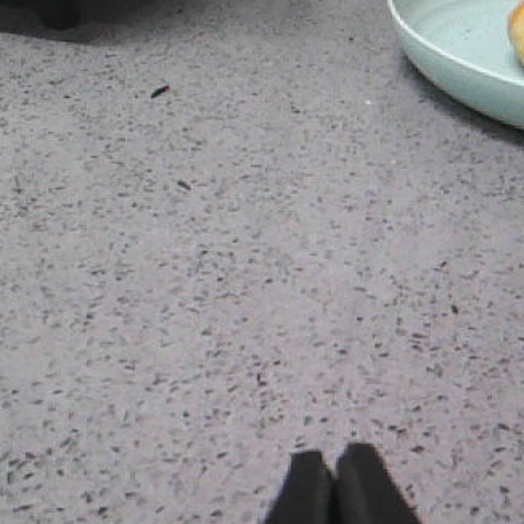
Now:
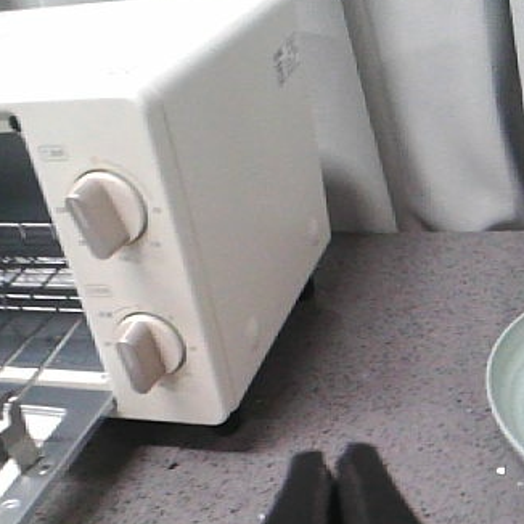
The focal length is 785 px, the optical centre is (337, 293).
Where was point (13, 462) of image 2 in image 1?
out of view
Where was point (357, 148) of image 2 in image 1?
out of view
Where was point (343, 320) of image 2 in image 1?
out of view
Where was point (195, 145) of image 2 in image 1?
out of view
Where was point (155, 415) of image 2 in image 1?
out of view
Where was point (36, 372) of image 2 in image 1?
out of view
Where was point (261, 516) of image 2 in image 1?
[88, 90]
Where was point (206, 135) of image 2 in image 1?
out of view
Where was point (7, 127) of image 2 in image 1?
out of view
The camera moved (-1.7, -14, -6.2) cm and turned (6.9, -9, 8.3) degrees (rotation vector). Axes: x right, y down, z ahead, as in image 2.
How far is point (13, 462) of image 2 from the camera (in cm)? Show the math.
Match in image 1: out of view, so can't triangulate
Depth by eye ~ 38.8 cm
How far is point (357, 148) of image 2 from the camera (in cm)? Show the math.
Match in image 1: out of view, so can't triangulate
Depth by eye ~ 61.4 cm
